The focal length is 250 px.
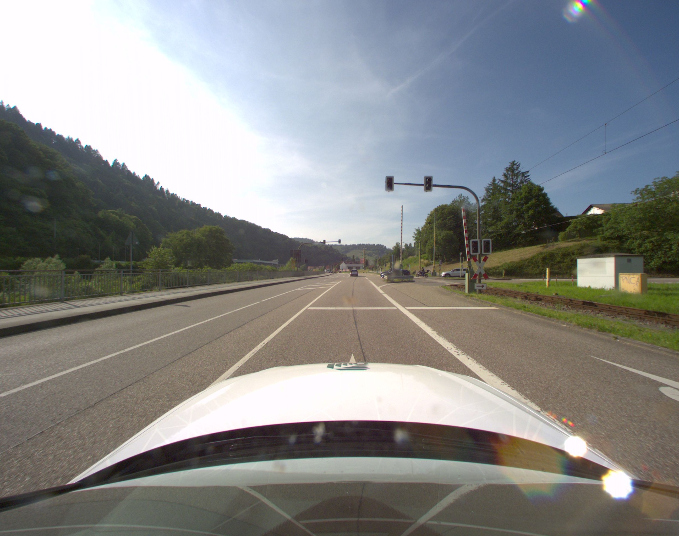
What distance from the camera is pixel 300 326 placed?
6.60m

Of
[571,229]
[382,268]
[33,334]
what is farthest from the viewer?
[382,268]

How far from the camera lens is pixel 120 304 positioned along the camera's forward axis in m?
9.48

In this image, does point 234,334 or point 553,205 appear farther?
point 553,205

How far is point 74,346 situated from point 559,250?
2212 inches

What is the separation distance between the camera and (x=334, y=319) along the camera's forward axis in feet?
24.7

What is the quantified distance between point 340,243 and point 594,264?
36.5 metres

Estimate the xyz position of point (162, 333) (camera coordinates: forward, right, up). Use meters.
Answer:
(6.05, -4.34, -1.58)

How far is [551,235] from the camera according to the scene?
55.4 metres

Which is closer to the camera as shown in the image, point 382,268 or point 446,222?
point 446,222

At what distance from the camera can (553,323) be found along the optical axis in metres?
6.74

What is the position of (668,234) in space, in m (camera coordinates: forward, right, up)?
(35.44, 45.27, 4.44)

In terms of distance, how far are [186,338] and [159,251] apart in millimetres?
68840

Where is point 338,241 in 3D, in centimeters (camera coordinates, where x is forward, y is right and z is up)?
(4904, -103, 470)

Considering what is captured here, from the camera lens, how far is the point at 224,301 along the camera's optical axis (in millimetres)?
11818

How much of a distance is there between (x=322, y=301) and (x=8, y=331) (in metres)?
8.88

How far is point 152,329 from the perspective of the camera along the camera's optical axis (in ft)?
21.1

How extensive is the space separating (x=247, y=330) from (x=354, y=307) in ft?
15.0

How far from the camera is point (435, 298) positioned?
12563mm

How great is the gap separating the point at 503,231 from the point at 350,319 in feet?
207

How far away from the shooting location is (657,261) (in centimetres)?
3633

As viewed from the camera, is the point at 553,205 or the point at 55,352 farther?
the point at 553,205

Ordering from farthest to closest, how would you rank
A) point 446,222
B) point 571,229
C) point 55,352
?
1. point 446,222
2. point 571,229
3. point 55,352
